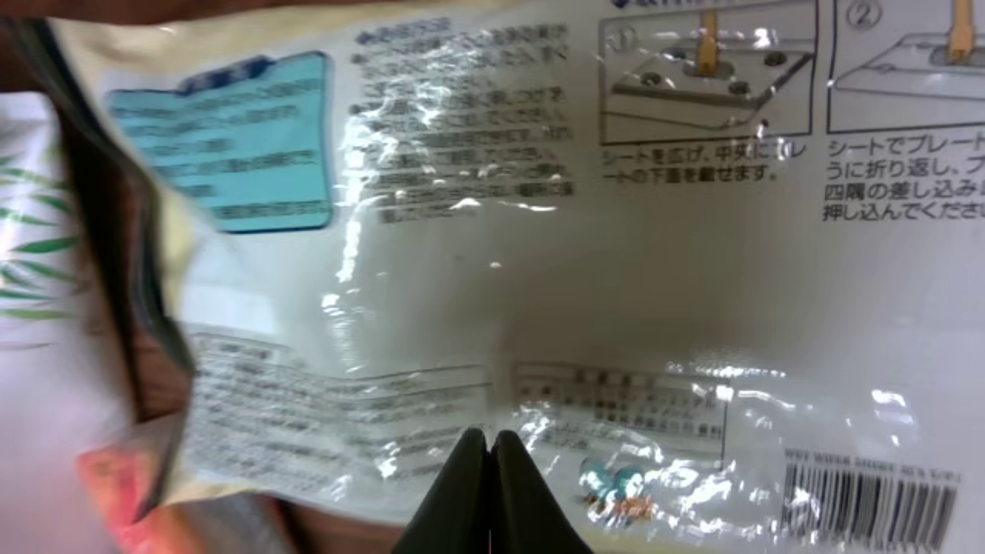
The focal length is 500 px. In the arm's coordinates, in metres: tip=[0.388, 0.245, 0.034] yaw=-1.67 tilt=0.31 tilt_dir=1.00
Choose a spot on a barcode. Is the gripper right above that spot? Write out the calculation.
Barcode: pixel (878, 513)
Where the gripper would land: (505, 418)
Offset right in the picture ≈ 0.071 m
Offset up in the picture ≈ -0.008 m
Picture right, in the arm's axes = (cos(yaw), sin(yaw)) = (cos(-1.67), sin(-1.67)) = (-0.099, -0.995)
Picture up, in the arm's axes = (-sin(yaw), cos(yaw)) = (0.995, -0.099)
Move = offset right × picture right + offset up × picture up = 0.071 × (-0.099, -0.995) + (-0.008) × (0.995, -0.099) = (-0.015, -0.070) m
Goal = tip + move = (0.388, 0.245) + (-0.015, -0.070) = (0.373, 0.175) m
Length of the move = √((-0.015)² + (-0.070)²) = 0.072 m
Lined up (within 0.02 m)? 0.072 ≥ 0.02, so no
